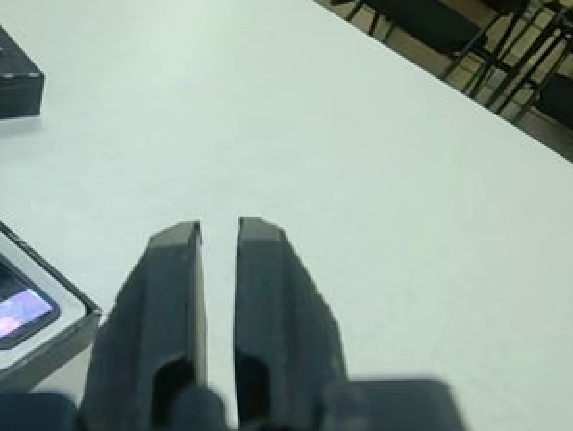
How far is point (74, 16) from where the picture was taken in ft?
1.337

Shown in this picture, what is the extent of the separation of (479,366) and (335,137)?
198mm

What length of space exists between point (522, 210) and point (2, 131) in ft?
1.244

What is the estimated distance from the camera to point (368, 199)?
1.256 feet

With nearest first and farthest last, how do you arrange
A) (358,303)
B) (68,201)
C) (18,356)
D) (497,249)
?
(18,356)
(68,201)
(358,303)
(497,249)

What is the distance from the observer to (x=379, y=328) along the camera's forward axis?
11.37 inches

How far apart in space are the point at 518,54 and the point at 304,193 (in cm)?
253.9

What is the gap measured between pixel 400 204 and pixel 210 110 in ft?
0.468

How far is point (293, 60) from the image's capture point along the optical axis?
51.4 centimetres

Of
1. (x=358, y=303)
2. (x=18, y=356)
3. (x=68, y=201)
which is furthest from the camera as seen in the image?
(x=358, y=303)

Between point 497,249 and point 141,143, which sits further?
point 497,249

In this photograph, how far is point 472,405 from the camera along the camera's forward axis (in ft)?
0.904

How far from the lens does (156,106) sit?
0.360 metres

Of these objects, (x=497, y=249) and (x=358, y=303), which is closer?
(x=358, y=303)

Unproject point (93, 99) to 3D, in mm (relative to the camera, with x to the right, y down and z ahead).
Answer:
(-116, -70, 338)

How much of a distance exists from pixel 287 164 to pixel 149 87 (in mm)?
105

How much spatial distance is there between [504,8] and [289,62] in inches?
87.94

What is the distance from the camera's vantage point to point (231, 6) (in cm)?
55.6

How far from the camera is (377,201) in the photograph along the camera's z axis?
38.6 cm

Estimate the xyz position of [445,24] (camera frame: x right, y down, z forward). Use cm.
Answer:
(59.0, -71.8, 230.8)

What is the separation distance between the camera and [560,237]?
0.463 metres

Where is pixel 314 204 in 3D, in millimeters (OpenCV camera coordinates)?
(16, -6, 352)
